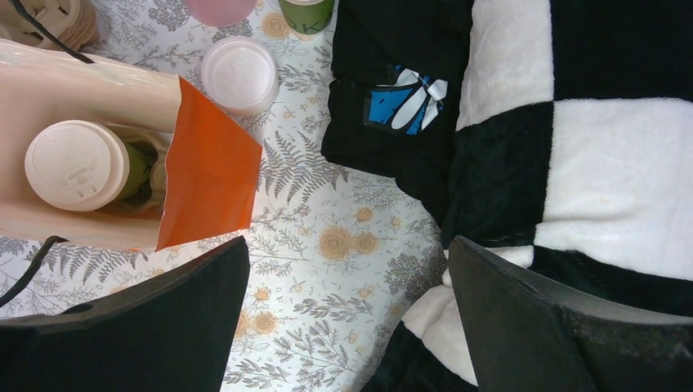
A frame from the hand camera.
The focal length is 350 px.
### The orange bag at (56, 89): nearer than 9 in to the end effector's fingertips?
no

